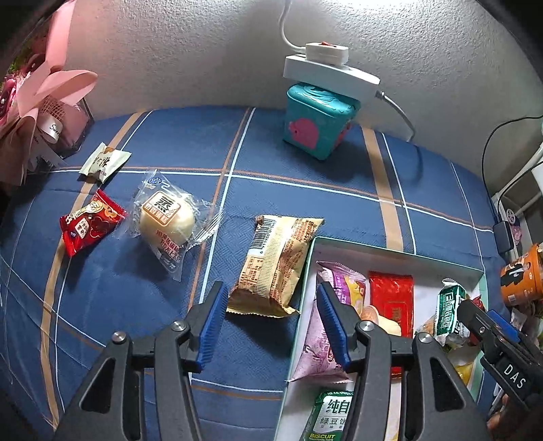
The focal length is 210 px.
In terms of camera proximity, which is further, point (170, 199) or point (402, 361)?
point (170, 199)

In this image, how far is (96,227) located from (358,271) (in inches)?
11.84

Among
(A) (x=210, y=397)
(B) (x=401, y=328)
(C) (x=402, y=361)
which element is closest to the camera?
(C) (x=402, y=361)

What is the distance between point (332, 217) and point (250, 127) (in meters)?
0.184

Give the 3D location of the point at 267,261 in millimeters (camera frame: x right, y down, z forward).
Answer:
(-2, 22, 160)

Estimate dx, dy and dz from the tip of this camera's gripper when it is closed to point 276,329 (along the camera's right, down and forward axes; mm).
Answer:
(6, 54, 48)

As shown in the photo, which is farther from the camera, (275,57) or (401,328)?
(275,57)

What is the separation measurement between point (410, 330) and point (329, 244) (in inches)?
5.32

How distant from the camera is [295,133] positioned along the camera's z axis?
0.253 meters

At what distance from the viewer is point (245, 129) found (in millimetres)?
284

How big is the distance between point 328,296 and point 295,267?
7.7cm

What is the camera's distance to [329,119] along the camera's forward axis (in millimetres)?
205

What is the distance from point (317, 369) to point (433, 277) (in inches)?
7.75

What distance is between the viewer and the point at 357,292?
16.2cm

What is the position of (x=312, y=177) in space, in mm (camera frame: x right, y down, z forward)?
(53, -69, 254)

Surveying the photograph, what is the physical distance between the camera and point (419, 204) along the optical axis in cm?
25.5

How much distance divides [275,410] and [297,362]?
0.064m

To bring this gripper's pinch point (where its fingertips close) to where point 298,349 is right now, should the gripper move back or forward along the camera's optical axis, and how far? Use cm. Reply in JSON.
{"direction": "forward", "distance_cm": 2.0}

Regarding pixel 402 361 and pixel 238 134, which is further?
pixel 238 134

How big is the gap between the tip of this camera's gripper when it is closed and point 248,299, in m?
0.042

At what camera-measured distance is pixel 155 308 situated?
0.574ft

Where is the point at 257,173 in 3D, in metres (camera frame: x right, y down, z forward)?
(-0.015, -0.072, 0.249)

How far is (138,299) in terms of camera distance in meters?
0.176

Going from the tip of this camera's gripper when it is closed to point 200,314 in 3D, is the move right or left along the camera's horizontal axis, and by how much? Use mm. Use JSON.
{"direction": "left", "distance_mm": 30}

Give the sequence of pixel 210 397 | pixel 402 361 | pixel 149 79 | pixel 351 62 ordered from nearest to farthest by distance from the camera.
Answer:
pixel 402 361 → pixel 210 397 → pixel 351 62 → pixel 149 79

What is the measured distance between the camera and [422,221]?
24.2 cm

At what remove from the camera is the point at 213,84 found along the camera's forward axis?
0.274m
